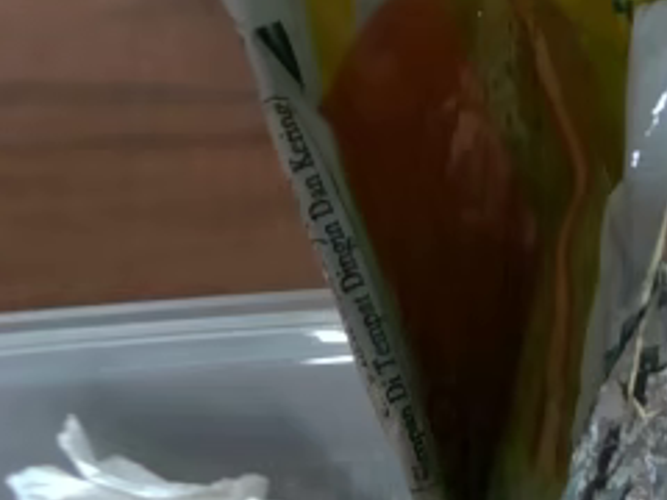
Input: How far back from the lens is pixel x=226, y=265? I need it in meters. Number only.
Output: 0.305
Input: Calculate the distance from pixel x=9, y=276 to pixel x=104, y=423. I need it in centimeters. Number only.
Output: 5.8
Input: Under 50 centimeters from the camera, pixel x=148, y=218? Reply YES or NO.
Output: YES
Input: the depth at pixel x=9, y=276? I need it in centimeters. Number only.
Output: 31.3
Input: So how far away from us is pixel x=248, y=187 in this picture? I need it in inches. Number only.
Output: 12.1
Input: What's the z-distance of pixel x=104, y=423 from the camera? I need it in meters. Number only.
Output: 0.300
